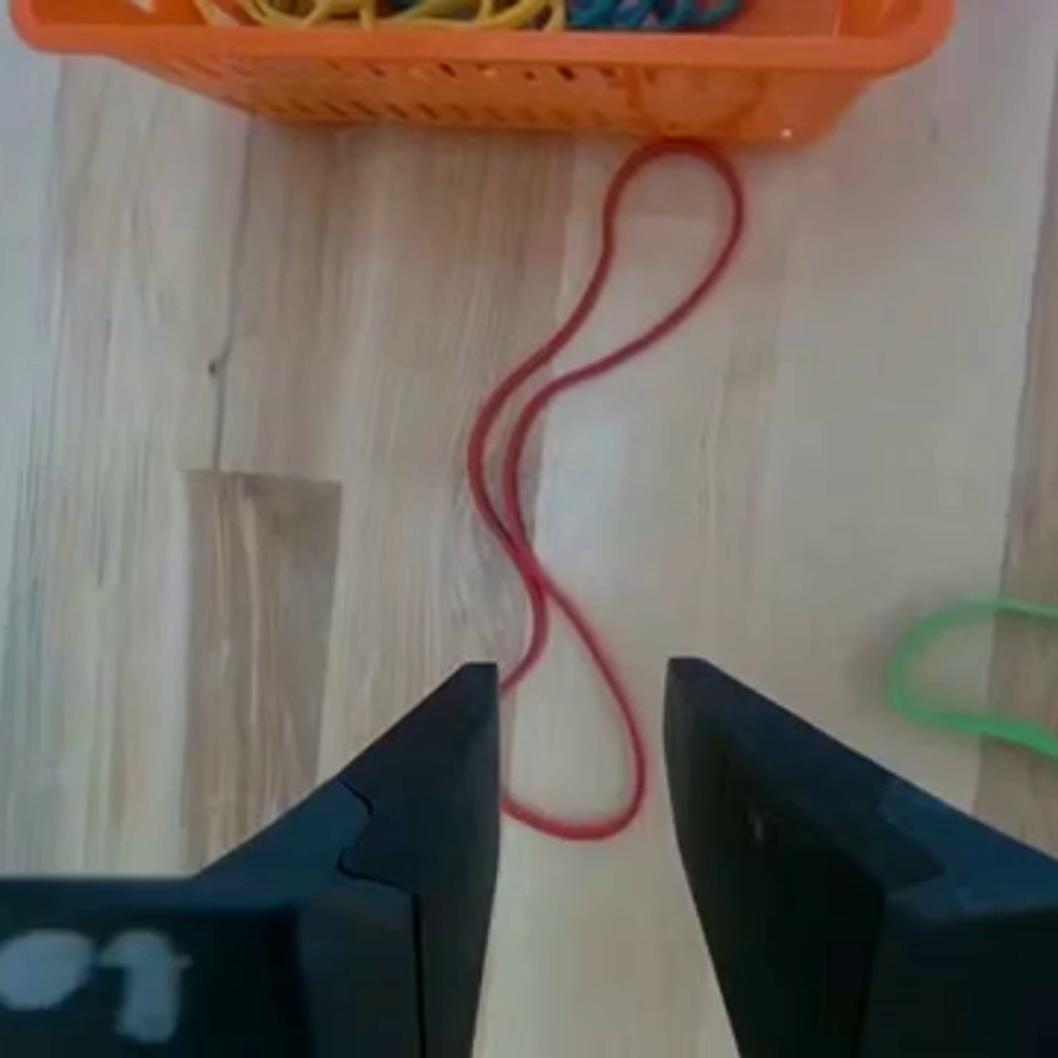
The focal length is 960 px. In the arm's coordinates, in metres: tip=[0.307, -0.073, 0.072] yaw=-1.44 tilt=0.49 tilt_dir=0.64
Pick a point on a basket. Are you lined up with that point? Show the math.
Basket: at (762, 77)
Where the gripper would land: (660, 664)
Gap right in the image ≈ 0.022 m
Gap up in the image ≈ 0.089 m
Image right, in the arm's axes = (cos(yaw), sin(yaw)) = (cos(-1.44), sin(-1.44)) = (0.130, -0.991)
Image up, in the arm's axes = (-sin(yaw), cos(yaw)) = (0.991, 0.130)
Move = gap right × image right + gap up × image up = 0.022 × (0.130, -0.991) + 0.089 × (0.991, 0.130) = (0.091, -0.010) m
Goal = tip + move = (0.307, -0.073) + (0.091, -0.010) = (0.398, -0.083) m
Length of the move = √(0.091² + (-0.010)²) = 0.092 m
Lined up (within 0.02 m)? 0.092 ≥ 0.02, so no
